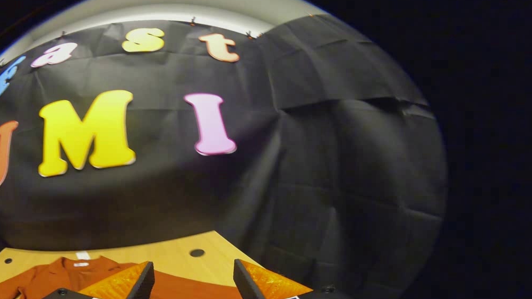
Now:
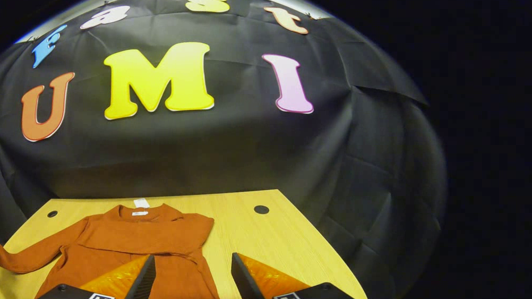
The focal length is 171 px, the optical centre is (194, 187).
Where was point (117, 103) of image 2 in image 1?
[48, 160]
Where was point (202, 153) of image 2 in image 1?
[129, 205]
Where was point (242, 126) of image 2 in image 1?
[164, 174]
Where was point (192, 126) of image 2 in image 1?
[116, 179]
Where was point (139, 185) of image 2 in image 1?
[77, 239]
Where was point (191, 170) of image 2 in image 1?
[122, 222]
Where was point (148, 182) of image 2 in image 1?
[85, 236]
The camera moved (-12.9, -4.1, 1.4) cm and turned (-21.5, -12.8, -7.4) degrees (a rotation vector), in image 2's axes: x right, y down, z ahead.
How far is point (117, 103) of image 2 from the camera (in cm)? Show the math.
In image 1: (48, 160)
Lens distortion: too large to triangulate
Depth ≈ 49.5 cm
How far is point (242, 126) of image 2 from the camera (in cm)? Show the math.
In image 1: (164, 174)
Lens distortion: too large to triangulate
Depth ≈ 57.6 cm
